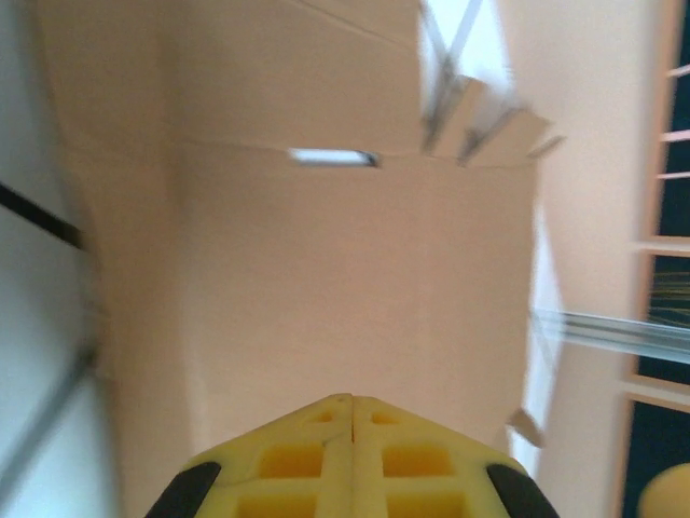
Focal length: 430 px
farther from camera: the cardboard at (325, 271) or point (416, 404)? Tell me briefly.
It would be point (416, 404).
Less than 20 centimetres from the camera: is that where point (631, 109) is? Answer yes or no.
No.
Quick one: depth of point (395, 227)? Tell me briefly.
Point (395, 227) sits about 22 centimetres away.
Estimate how far from the lens point (395, 462) is. Tell me briefly.
Close to 7 centimetres.
how far is it point (416, 404) to the cardboard at (325, 271)
Tell me briefly.
About 13 centimetres apart.
I'd like to know the distance between point (653, 448) and point (430, 468). Tell me briefly.
Around 77 centimetres.
